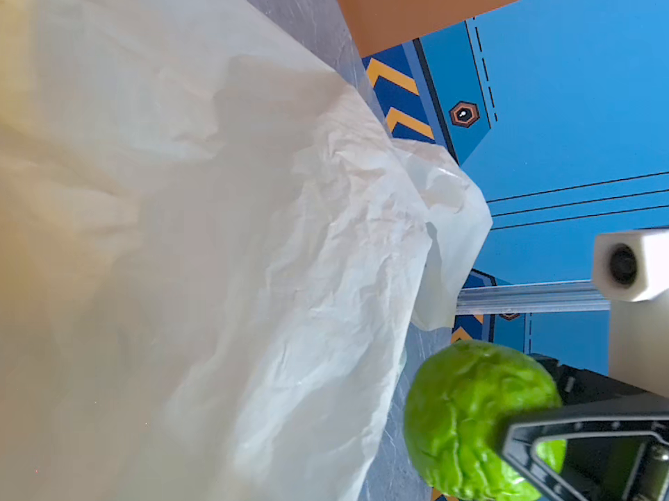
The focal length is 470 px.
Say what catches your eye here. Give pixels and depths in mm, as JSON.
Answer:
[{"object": "green patterned ball", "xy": [470, 420], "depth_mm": 195}]

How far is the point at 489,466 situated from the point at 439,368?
45 mm

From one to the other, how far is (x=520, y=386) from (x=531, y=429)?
0.055ft

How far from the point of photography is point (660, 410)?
0.615ft

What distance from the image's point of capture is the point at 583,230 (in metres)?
0.883

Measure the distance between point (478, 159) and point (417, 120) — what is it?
12.7 cm

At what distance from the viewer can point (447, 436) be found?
200 millimetres

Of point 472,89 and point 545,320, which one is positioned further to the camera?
point 545,320

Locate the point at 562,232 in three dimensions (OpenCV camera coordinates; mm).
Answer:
(430, -26, 904)

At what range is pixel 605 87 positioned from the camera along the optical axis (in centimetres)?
68.8

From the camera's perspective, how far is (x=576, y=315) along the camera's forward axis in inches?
38.83

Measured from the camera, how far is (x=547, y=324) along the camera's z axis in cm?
100.3

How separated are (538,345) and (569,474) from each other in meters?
0.822

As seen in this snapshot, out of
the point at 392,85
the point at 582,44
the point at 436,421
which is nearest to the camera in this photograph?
the point at 436,421

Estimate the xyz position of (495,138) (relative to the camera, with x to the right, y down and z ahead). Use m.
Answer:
(0.260, -0.164, 0.790)

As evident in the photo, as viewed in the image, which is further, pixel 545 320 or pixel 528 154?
pixel 545 320

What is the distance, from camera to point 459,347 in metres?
0.220

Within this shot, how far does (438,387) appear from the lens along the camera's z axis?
0.689 ft
